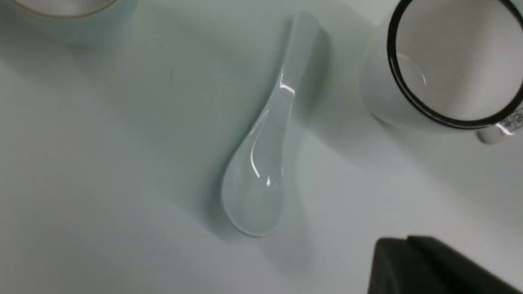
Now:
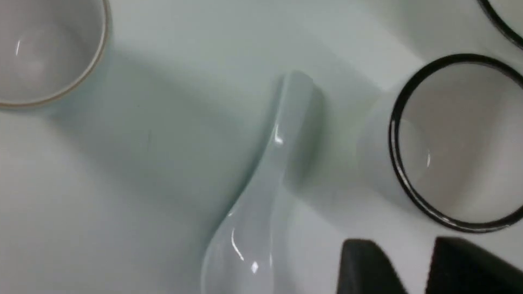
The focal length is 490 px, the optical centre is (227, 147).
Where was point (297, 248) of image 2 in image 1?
[307, 170]
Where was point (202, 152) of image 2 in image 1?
[219, 84]
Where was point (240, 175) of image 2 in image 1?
[253, 105]
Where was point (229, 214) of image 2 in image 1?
[245, 139]
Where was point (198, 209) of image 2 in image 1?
[217, 135]
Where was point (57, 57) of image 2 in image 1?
[89, 1]
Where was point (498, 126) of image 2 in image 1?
[483, 43]
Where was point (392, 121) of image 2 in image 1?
[389, 30]
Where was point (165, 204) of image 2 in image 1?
[187, 131]
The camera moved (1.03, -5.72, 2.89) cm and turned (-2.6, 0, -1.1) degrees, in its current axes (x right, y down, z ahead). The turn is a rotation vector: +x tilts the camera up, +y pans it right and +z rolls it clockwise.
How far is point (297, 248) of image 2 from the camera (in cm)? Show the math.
Match in image 1: (307, 170)
Lens distortion: small
Without the rotation = (307, 170) rotated by (2.6, 0, 1.1) degrees = (307, 149)
Shift in y = 149 - 248 = -99 px
Pixels from centre = 149 - 147 = 2 px
Depth = (focal length · move down - pixels from centre · move ahead) / shift = (490 · (-5.72) - 2 · 2.89) / (-99) = (-2802.8 - 5.78) / (-99) = -2808.58 / (-99) = 28.4 cm
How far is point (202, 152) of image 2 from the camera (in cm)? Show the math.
Match in image 1: (219, 84)
Lens distortion: small
Without the rotation = (219, 84) rotated by (2.6, 0, 1.1) degrees = (220, 61)
Shift in y = 61 - 152 = -91 px
Pixels from centre = 61 - 147 = -86 px
Depth = (focal length · move down - pixels from centre · move ahead) / shift = (490 · (-5.72) - (-86) · 2.89) / (-91) = (-2802.8 - (-248.54)) / (-91) = -2554.26 / (-91) = 28.1 cm
